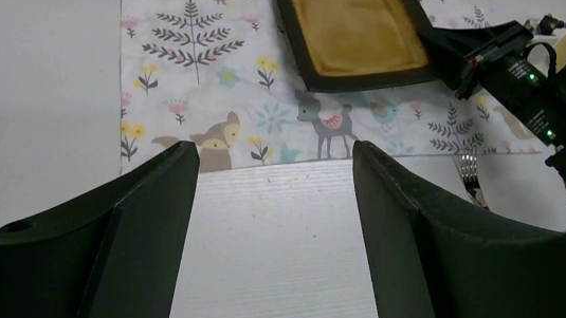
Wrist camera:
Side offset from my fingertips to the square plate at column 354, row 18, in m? Right 0.098 metres
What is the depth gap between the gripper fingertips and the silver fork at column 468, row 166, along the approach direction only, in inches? Approx. 7.3 inches
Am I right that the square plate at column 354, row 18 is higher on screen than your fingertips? Yes
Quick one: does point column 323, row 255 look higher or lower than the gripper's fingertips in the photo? Lower
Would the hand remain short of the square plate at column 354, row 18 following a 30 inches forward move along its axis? No
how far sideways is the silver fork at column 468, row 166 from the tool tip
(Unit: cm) Right 23.5 centimetres
